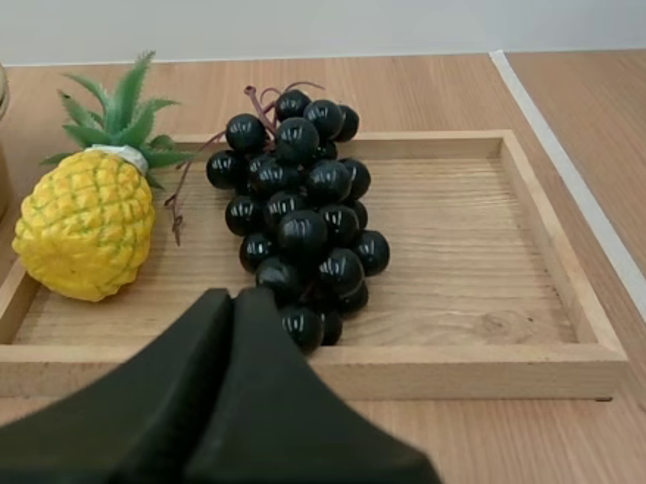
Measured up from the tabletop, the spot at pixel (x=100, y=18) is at 41 mm.
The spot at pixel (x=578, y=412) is 0 mm above the tabletop.
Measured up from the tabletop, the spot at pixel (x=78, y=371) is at 17 mm.
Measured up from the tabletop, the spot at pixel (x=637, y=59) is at 0 mm.
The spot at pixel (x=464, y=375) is 16 mm above the tabletop.
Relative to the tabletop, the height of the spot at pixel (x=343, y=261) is 46 mm.
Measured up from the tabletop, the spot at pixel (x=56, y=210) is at 65 mm.
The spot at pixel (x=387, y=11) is 39 mm above the tabletop.
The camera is 218 mm above the tabletop.
